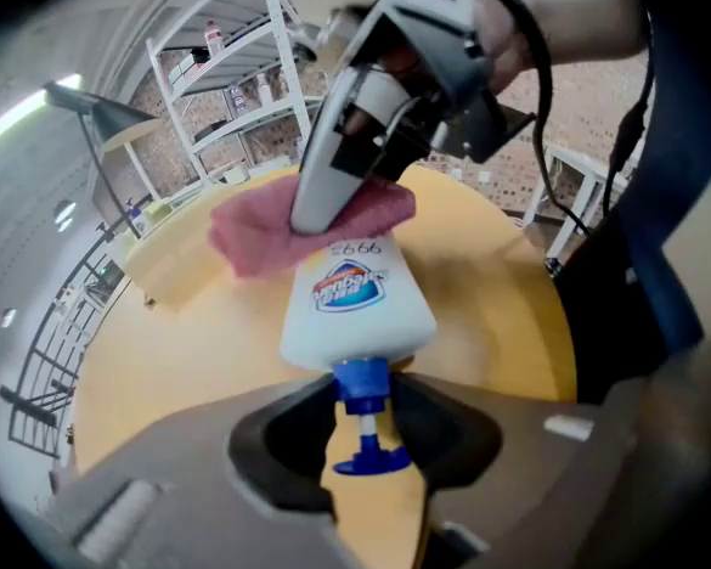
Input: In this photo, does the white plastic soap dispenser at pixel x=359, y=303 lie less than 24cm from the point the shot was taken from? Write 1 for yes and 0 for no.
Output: 1
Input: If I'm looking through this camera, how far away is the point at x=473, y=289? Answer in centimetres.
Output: About 14.4cm from the camera.
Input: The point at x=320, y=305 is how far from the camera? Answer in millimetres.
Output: Estimated at 100mm.
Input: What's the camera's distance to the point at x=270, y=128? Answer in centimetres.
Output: Around 117.4cm.
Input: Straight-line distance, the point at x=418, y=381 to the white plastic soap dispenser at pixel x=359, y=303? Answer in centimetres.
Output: My estimate is 5.0cm.
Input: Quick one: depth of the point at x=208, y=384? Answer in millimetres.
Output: About 121mm from the camera.
